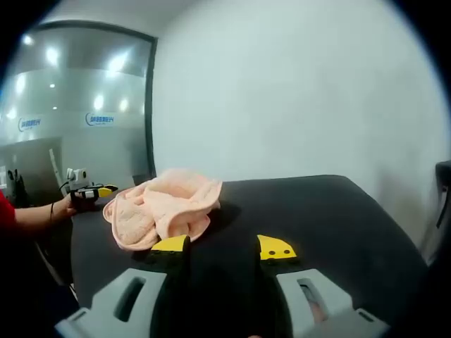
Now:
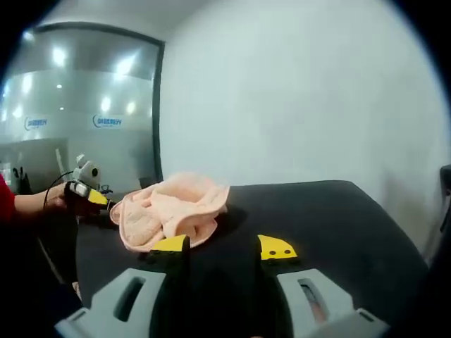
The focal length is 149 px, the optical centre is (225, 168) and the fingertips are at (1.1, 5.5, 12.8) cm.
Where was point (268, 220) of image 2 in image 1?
[264, 216]
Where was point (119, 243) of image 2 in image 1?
[112, 242]
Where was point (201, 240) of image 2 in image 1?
[194, 237]
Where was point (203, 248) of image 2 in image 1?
[197, 245]
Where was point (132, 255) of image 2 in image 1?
[125, 254]
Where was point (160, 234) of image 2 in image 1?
[153, 231]
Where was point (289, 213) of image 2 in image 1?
[283, 208]
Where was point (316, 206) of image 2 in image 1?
[311, 201]
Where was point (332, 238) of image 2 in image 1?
[328, 233]
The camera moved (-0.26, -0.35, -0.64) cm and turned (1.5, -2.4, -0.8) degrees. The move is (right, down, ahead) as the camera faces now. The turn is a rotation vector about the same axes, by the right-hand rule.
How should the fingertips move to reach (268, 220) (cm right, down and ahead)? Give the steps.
Same point in image 1: (264, 216)
Lens distortion: small
With the camera's turn undone = (264, 216) rotated by (-1.5, 2.4, 0.8) degrees = (270, 222)
Shift in x = 270 - 268 = 2 px, too small to triangulate
Depth by eye ≈ 25.4 cm
Right of the camera ≈ 8.1 cm
Down from the camera ≈ 9.7 cm
Offset = (right, down, depth) - fingertips = (8.1, 9.7, 25.4) - (1.1, 5.5, 12.8) = (7.0, 4.2, 12.6) cm
Is that point where the fingertips would close? no
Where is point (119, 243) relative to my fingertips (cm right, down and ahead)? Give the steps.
Same point in image 1: (112, 242)
Lens distortion: too large to triangulate
Depth by eye ≈ 17.4 cm
Right of the camera ≈ -17.3 cm
Down from the camera ≈ 12.4 cm
Offset = (right, down, depth) - fingertips = (-17.3, 12.4, 17.4) - (1.1, 5.5, 12.8) = (-18.4, 6.9, 4.6) cm
Is that point where the fingertips would close? no
